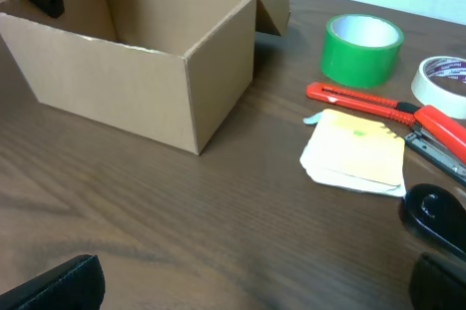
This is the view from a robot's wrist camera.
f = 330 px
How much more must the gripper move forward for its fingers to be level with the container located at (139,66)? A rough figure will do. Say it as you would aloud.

Eighteen centimetres.

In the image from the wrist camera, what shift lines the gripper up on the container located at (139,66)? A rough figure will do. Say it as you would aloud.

Nine centimetres to the left / three centimetres up.

